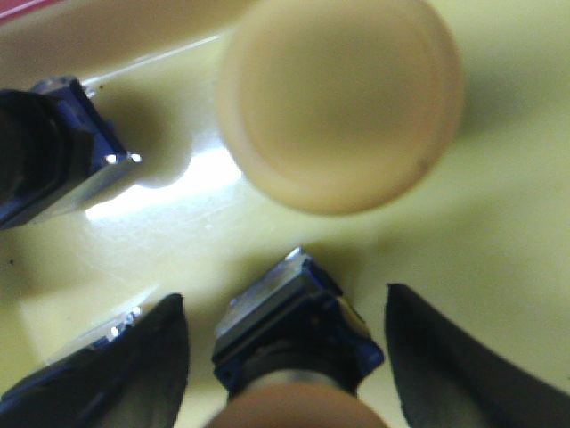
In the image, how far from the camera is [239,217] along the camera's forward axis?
15.1 cm

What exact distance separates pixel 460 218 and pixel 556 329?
4.9 centimetres

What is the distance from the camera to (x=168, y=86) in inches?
5.76

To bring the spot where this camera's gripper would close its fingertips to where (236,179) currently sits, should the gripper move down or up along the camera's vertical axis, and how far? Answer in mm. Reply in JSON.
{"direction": "up", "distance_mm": 40}

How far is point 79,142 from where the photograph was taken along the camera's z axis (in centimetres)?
11.9

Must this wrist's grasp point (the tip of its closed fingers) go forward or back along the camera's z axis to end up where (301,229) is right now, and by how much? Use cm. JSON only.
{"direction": "forward", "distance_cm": 3.4}

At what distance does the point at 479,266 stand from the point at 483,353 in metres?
0.072

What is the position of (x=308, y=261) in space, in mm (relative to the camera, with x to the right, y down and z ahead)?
(8, 18, 134)

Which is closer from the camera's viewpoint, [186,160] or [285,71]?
[285,71]

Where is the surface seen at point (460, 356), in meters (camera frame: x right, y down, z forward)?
(0.032, 0.027, 0.079)

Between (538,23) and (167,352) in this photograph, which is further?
(538,23)

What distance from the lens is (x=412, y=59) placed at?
0.220ft

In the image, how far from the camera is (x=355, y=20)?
0.067 meters

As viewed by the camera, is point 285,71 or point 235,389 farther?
point 235,389

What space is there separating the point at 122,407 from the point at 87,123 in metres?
0.079

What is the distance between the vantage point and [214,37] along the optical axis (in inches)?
5.63

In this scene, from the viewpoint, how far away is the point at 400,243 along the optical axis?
148 millimetres

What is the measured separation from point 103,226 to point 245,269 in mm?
52

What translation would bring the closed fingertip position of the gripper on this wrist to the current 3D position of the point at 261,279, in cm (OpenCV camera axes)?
(-1.0, -0.6, 3.2)

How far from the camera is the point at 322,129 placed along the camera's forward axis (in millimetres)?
69

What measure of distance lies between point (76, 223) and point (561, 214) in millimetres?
162

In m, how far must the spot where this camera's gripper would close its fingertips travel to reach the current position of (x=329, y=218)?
0.046

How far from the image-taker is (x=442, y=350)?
82 millimetres

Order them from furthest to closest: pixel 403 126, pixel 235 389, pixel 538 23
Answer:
pixel 538 23, pixel 235 389, pixel 403 126

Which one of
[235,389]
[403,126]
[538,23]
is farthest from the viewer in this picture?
[538,23]

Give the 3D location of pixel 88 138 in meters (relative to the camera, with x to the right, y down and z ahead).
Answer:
(-0.054, -0.018, 0.122)

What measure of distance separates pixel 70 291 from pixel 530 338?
15.9 centimetres
